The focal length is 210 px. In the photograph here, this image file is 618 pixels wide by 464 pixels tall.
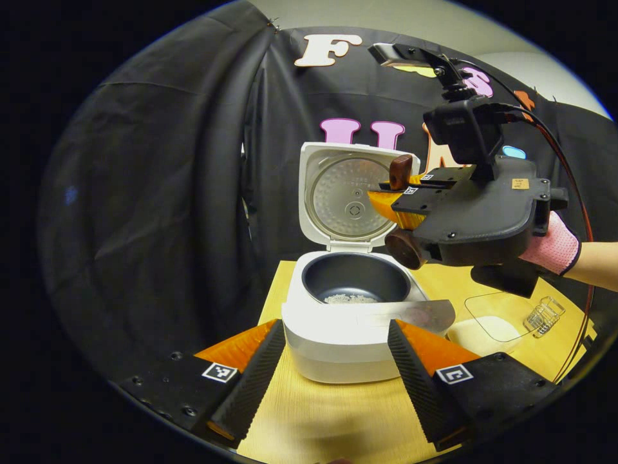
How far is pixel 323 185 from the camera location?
370mm

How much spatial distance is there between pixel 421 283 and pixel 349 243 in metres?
0.328

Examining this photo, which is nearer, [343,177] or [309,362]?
[309,362]

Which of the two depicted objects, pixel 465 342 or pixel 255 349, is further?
pixel 465 342

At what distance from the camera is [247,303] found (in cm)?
77.3

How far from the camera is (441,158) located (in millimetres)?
604

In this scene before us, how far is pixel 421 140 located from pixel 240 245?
2.584 ft

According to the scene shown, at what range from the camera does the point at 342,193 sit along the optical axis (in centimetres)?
37.6

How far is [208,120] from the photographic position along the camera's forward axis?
472mm

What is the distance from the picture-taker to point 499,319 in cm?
29.7

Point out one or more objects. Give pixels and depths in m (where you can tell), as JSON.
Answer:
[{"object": "little rice", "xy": [349, 299], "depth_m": 0.417}, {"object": "cooker", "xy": [339, 335], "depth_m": 0.173}, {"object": "clear box", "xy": [494, 319]}, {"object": "table", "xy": [339, 412]}, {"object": "small clear holder", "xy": [544, 316]}, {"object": "spoon", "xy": [402, 171]}]

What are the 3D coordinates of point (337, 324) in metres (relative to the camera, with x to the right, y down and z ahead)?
(0.026, 0.104, 0.184)

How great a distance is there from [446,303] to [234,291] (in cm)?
69.2

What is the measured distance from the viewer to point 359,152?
0.325m

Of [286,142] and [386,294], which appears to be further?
[286,142]

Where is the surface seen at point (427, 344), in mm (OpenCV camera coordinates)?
(68, 76, 90)

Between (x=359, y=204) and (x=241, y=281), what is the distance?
0.569 m

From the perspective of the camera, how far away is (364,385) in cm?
24.1
